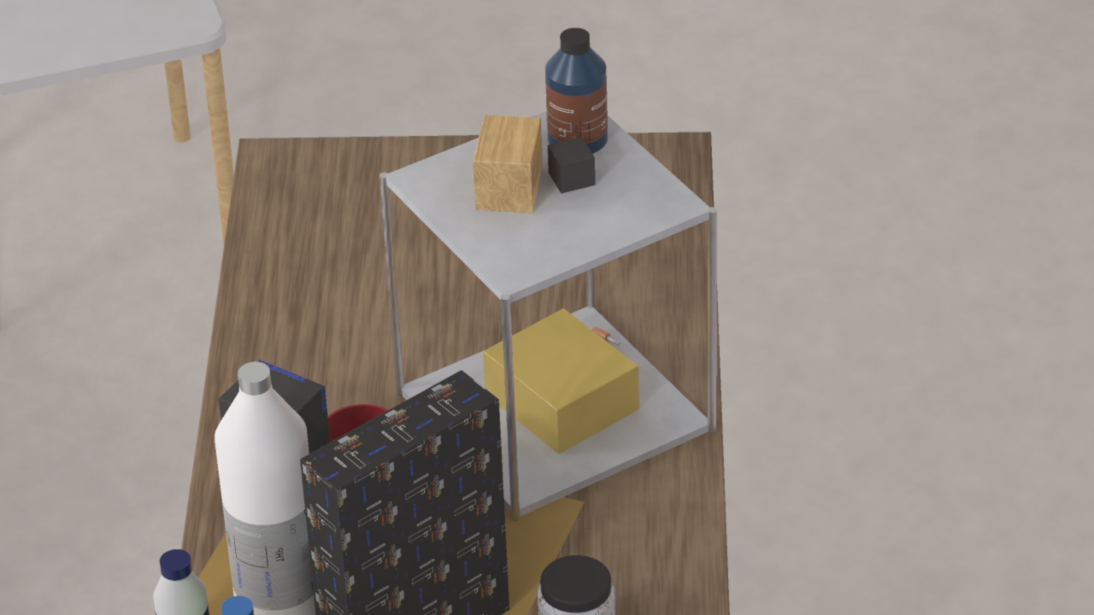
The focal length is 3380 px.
dist the jar at 576,588 to the spot at pixel 596,565: 0.04 metres.
the plug at 605,335 camera depth: 3.66 metres.
farther from camera (the spot at pixel 255,559 vs the spot at pixel 842,568): The spot at pixel 842,568.
